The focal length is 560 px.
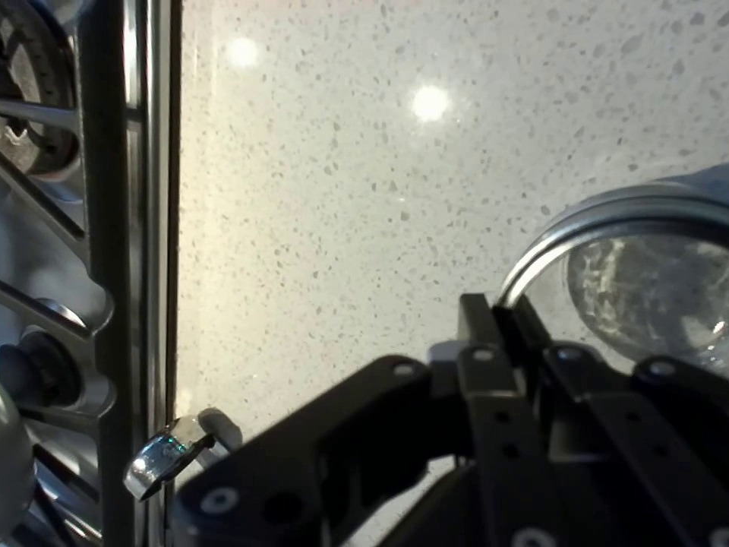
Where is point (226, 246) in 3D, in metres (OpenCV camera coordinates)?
(-0.075, -0.015, 0.310)

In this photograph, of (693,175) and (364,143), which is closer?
(693,175)

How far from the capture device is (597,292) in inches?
8.49

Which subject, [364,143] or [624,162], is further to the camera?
[364,143]

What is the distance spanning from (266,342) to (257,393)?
38 mm

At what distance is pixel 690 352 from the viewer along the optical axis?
0.669ft

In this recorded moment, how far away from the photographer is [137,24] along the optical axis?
267 millimetres

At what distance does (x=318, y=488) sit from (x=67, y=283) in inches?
16.91

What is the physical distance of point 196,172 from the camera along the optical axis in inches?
11.93

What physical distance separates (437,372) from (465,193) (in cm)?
12.0

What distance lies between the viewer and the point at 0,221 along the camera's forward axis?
47.5 cm

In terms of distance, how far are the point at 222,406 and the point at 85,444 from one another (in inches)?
4.16

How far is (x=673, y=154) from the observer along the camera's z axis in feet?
0.618

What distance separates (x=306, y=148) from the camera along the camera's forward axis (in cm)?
26.4

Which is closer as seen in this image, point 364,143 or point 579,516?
point 579,516

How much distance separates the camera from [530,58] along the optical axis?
0.203 meters

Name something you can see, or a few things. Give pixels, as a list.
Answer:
- small clear glass jar (569, 229)

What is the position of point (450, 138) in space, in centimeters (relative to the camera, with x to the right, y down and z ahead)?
(3.5, -5.5, 22.7)
